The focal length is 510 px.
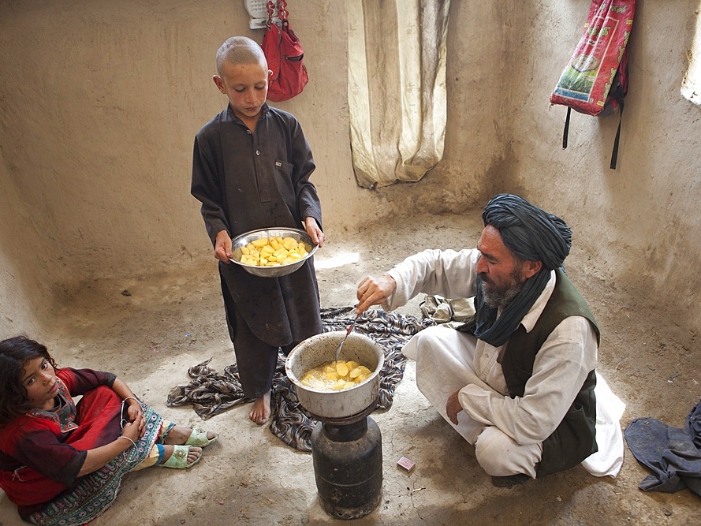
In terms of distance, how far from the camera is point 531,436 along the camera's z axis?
2030 mm

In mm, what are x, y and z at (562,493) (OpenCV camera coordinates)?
(966, 1048, 2306)

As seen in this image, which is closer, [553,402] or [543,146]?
[553,402]

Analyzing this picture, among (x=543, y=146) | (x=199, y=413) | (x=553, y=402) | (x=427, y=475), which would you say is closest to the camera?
(x=553, y=402)

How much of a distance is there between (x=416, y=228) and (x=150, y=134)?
2452mm

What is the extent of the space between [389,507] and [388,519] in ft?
0.19

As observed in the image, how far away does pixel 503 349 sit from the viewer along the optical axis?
2.21 meters

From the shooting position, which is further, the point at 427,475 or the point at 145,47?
the point at 145,47

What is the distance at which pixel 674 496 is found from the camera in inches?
89.2

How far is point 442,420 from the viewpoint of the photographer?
274 cm

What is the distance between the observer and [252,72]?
2.19 m

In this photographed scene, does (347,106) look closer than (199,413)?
No

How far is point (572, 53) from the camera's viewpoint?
3.77m

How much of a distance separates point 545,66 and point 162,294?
3588 millimetres

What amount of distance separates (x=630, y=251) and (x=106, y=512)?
342cm

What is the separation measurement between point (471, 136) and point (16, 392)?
4.10m

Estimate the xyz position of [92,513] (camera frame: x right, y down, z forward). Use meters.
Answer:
(-1.15, 1.12, 2.30)

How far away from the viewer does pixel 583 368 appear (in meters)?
1.96

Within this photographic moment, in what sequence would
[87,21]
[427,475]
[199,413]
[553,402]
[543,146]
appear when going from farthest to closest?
[543,146] → [87,21] → [199,413] → [427,475] → [553,402]

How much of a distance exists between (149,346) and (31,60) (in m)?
2.09

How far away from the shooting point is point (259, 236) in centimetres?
249

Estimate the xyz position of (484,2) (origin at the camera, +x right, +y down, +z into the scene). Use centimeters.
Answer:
(115, -223, 434)

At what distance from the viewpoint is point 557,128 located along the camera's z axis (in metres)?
4.05
